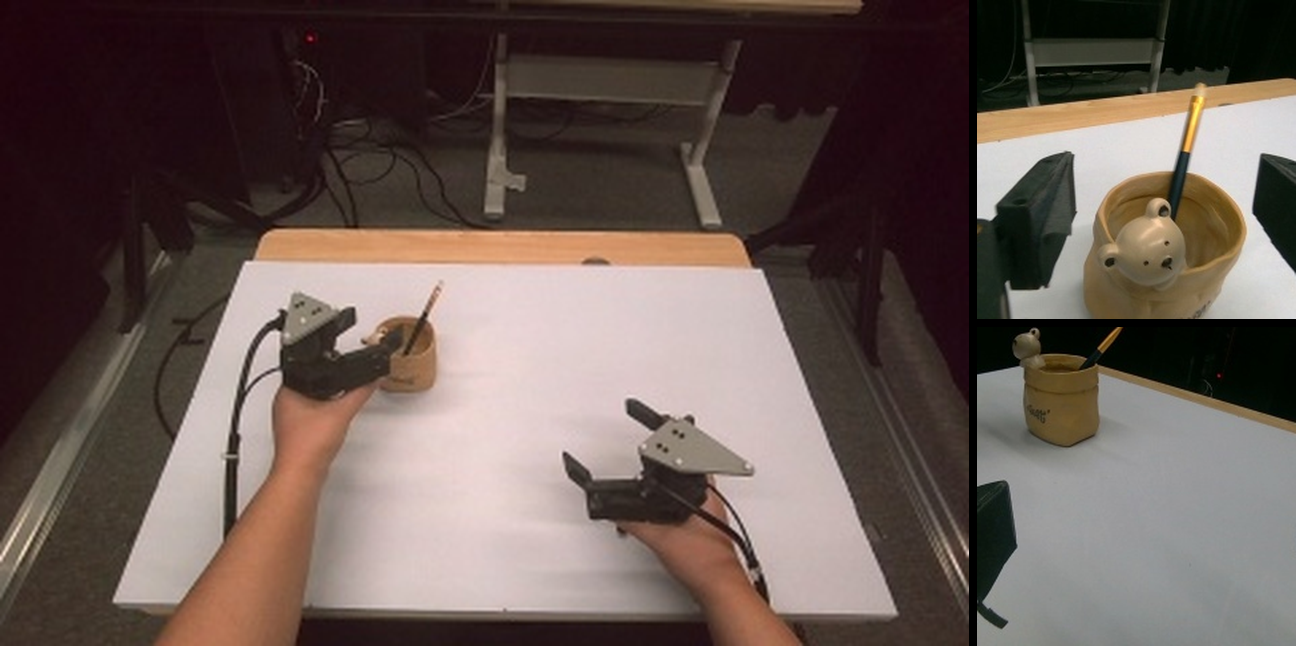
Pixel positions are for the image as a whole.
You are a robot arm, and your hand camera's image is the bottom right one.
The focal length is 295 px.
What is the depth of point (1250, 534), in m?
0.220
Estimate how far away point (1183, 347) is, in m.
1.440
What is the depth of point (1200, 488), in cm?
26.5
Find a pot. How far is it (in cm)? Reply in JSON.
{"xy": [1062, 407], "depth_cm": 28.6}
